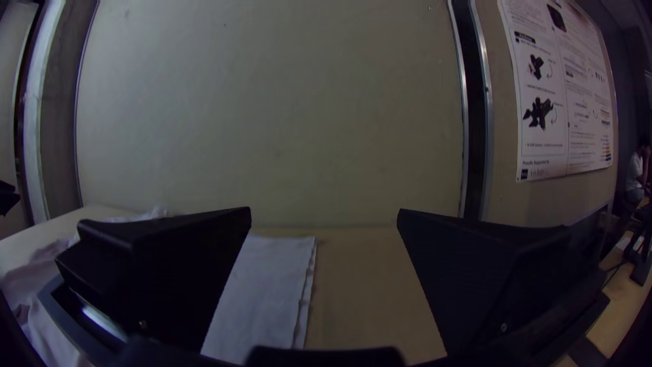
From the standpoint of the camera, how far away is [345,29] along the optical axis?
54.5cm

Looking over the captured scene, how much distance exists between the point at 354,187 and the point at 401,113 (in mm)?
220

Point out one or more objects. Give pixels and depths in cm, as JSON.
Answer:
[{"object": "shirt", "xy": [268, 293], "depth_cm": 29.3}]

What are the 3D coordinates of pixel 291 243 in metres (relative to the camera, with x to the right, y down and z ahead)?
(-0.070, 0.189, 0.469)

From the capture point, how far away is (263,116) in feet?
1.85

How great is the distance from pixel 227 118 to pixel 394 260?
512 millimetres

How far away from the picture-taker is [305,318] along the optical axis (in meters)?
0.24

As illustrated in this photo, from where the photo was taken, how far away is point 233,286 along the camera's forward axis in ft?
0.98

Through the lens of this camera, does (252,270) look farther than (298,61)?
No

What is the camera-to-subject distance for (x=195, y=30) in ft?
1.81

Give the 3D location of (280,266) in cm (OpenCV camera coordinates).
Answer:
(-7.9, 19.7, 37.6)

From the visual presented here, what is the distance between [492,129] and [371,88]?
14.46 inches

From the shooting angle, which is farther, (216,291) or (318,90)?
(318,90)

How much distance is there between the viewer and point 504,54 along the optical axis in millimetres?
515

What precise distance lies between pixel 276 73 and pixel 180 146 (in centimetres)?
34.0

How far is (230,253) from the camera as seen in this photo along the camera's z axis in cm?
8.4

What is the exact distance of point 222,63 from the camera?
0.56 m

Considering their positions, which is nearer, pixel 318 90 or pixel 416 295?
pixel 416 295
